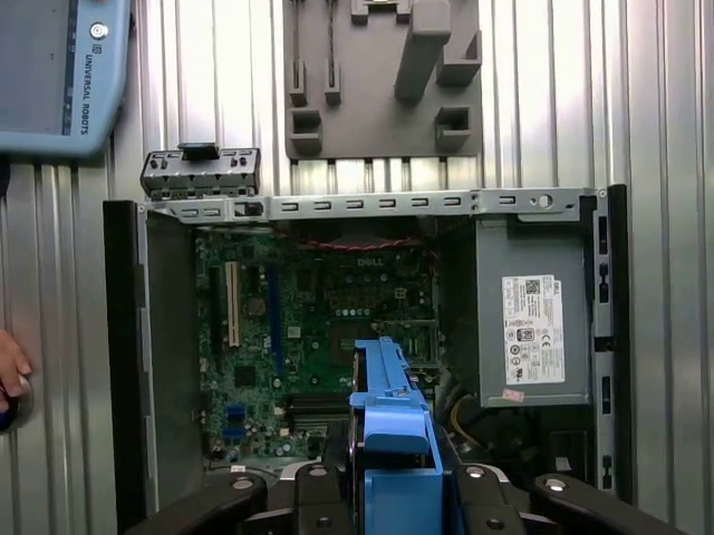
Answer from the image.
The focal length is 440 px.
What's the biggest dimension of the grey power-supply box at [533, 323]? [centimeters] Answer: Probably 12.1 cm.
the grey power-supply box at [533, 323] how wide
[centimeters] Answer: About 7.9 cm, judging by the image.
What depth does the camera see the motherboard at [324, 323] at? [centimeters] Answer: Estimated at 45.4 cm.
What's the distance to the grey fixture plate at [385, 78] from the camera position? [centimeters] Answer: 46.3 cm or so.
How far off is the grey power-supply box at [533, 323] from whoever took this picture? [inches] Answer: The depth is 12.4 in.
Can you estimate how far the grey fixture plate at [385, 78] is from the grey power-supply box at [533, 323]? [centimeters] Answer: roughly 30.0 cm
